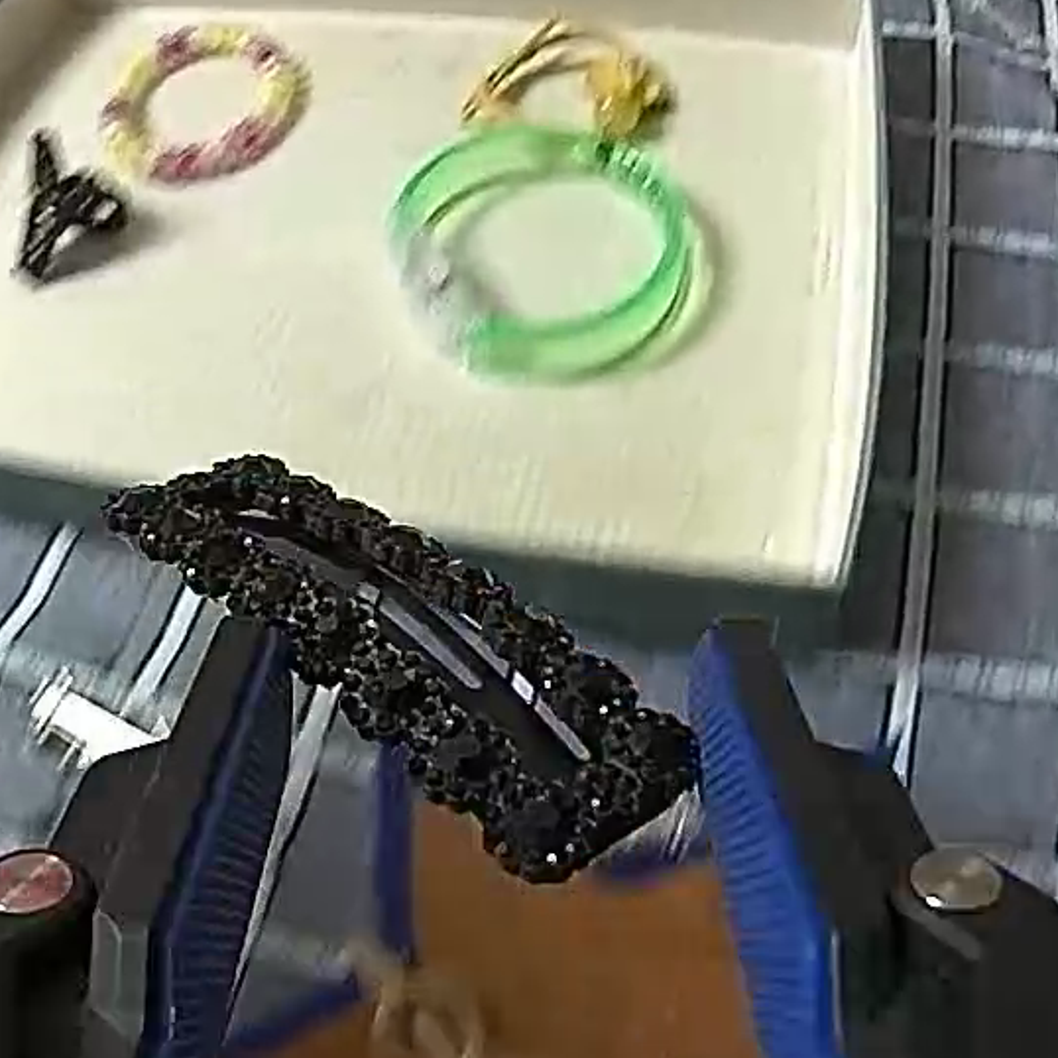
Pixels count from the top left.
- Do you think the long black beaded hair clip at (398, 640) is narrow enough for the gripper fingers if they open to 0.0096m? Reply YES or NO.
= NO
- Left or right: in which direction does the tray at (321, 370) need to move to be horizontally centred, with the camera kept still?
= right
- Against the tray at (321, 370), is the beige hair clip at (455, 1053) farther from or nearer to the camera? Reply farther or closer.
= closer
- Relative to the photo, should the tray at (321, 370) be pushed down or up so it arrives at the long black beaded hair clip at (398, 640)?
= down
